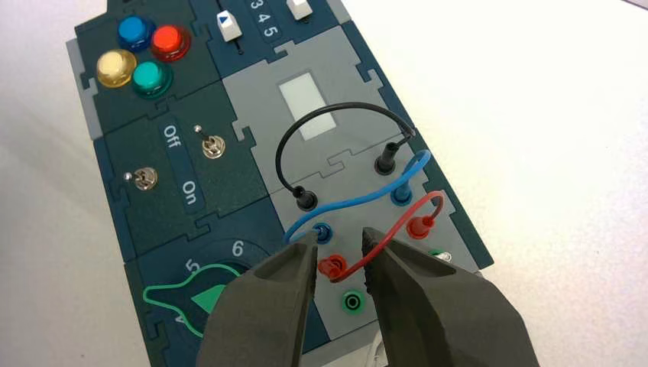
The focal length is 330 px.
Locate any switches and estimate the distance from the camera (inches). Don't guess: give "N/A" if it isn't shown.
(214,146), 9 inches
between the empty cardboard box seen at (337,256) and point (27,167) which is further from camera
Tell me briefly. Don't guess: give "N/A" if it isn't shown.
N/A
Where along the depth axis is the green knob seen at (205,296), counting from the camera? Use a full sentence. Don't guess: give "N/A" if it isn't shown.
Seen from the camera, the green knob seen at (205,296) lies at a depth of 7 inches.
